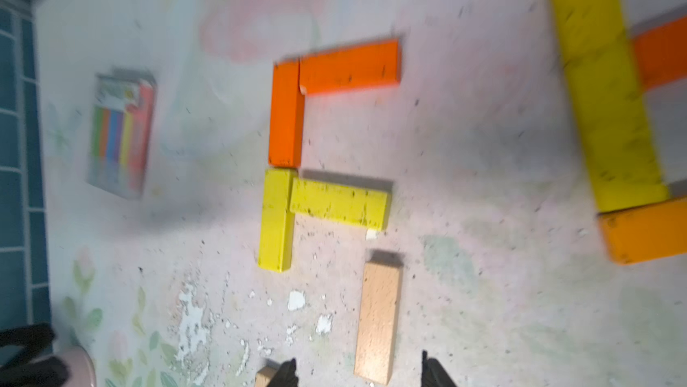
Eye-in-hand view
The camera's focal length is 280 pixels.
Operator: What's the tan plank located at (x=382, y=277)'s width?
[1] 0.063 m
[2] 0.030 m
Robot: [2]
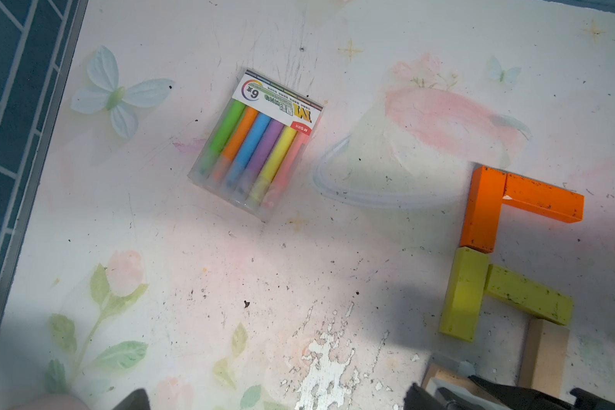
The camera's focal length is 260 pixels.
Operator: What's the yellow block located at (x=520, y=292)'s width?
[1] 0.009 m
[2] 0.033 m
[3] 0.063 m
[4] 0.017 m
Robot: [2]
